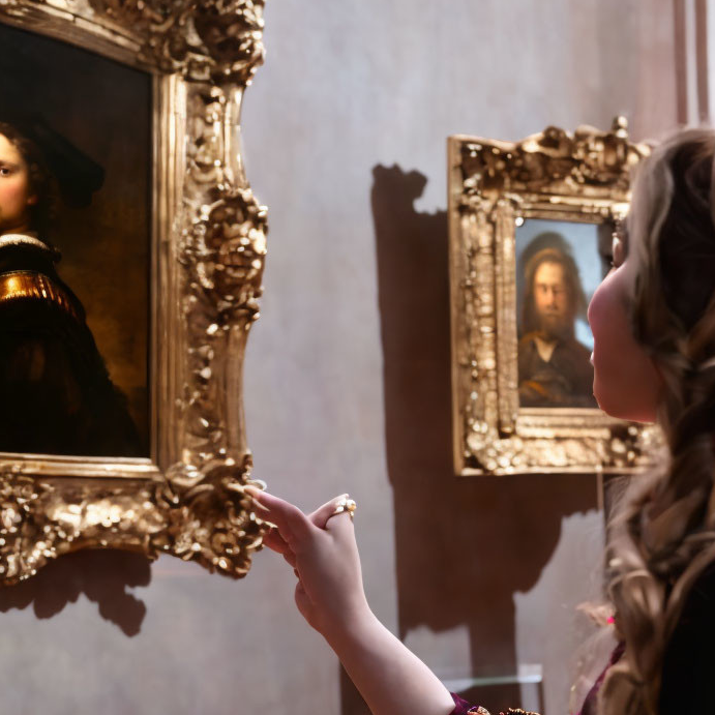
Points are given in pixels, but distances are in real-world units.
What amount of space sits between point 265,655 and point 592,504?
4.80ft

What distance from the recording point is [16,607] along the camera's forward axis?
2.97 meters

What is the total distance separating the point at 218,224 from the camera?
10.9ft

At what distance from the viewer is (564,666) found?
14.1 ft

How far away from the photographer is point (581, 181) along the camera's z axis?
14.0 ft

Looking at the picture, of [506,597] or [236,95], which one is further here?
[506,597]

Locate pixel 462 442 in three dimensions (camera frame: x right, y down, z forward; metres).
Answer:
(0.34, 0.28, 3.90)

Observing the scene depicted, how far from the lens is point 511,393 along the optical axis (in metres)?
4.02

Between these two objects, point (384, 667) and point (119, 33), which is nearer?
point (384, 667)

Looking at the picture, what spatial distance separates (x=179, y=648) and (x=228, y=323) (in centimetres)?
93

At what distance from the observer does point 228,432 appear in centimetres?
329

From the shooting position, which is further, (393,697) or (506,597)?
(506,597)

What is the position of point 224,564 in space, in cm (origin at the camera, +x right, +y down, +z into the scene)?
(-36, 56, 323)

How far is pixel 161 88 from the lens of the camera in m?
3.29

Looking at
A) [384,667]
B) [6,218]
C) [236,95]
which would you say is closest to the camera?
[384,667]

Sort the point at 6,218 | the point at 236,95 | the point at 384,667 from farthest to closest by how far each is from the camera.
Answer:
the point at 236,95 → the point at 6,218 → the point at 384,667

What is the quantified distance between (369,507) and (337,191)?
1.04 meters

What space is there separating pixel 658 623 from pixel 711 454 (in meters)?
0.23

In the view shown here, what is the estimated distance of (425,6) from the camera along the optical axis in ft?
13.9

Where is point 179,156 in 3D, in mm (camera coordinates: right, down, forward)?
(-494, -557, 3298)

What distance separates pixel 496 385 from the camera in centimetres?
401

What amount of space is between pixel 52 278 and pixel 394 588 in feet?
5.25

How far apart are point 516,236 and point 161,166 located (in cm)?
140
